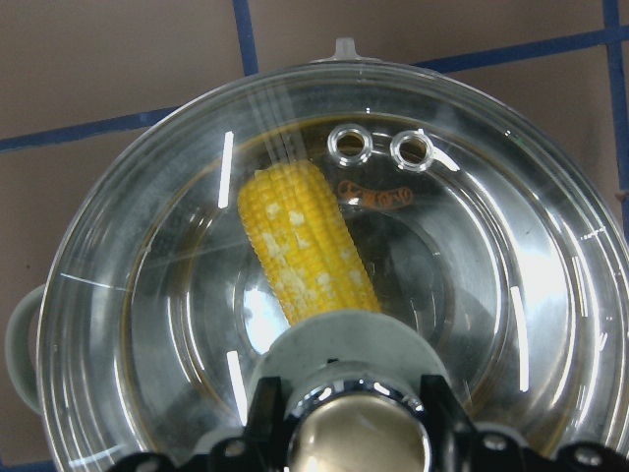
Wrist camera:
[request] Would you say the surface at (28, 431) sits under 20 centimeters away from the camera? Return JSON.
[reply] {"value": false}
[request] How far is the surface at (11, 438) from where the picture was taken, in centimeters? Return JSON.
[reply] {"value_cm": 33.8}
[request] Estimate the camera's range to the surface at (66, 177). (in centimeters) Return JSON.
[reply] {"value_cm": 31.7}
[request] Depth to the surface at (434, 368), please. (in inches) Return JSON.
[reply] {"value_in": 5.9}
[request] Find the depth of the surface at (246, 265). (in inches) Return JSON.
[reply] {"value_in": 10.9}
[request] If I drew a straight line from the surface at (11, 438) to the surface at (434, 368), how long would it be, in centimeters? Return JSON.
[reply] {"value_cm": 34.4}
